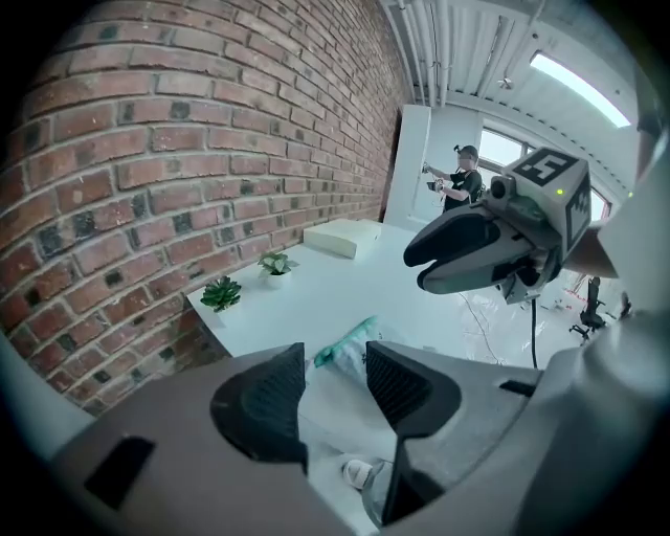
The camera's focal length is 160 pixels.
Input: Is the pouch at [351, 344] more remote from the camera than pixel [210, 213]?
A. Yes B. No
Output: B.
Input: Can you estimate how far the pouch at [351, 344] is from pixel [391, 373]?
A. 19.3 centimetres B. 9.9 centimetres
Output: A.
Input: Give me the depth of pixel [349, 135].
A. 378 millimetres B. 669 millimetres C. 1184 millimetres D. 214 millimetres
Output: B.
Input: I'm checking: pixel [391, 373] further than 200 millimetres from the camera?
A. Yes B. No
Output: B.
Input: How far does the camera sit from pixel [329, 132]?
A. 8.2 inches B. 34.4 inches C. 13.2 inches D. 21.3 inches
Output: D.
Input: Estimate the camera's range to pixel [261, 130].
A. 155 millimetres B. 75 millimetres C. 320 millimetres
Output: C.
